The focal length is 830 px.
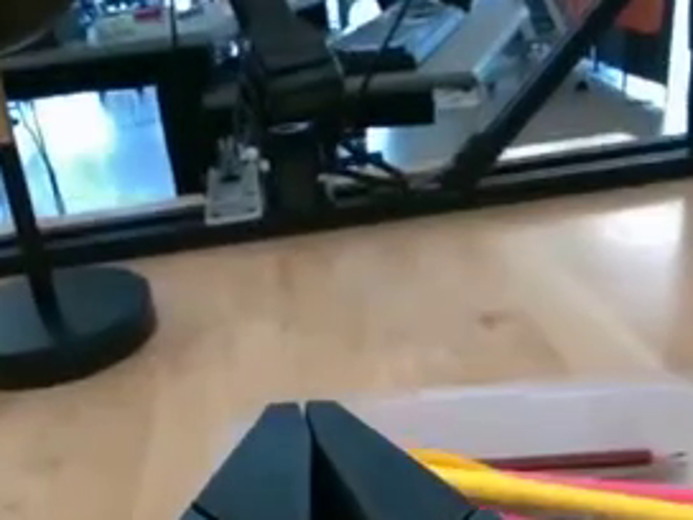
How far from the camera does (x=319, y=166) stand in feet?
2.394

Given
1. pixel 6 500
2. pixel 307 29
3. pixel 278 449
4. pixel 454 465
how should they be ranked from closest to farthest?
pixel 278 449 < pixel 454 465 < pixel 6 500 < pixel 307 29

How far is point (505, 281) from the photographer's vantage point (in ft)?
1.923

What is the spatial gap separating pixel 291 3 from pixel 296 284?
0.243m

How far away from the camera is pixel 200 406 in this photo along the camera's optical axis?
0.466 metres

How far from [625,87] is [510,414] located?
12.265 ft

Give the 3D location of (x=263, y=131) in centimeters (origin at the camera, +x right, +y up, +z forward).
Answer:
(-7.2, 10.9, 70.2)

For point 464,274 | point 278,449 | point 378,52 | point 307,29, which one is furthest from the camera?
point 378,52

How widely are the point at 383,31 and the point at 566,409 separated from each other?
2.847ft

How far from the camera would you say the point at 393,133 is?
1.007 metres

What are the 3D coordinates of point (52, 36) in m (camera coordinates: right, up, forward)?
(-0.419, 0.319, 1.137)

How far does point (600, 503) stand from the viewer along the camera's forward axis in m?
0.340

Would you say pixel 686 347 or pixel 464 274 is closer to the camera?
pixel 686 347

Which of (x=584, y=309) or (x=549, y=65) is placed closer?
(x=584, y=309)

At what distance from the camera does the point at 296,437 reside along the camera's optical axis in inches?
3.67

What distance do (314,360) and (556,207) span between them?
0.984 ft

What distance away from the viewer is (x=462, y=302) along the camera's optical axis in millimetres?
563

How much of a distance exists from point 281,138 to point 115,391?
29.6cm

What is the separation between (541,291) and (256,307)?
193 mm

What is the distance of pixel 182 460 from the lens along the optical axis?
417 millimetres

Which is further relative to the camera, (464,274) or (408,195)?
(408,195)

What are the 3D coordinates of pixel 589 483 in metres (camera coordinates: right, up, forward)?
(0.098, -0.091, 0.352)

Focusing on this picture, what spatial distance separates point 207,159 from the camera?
1091 mm
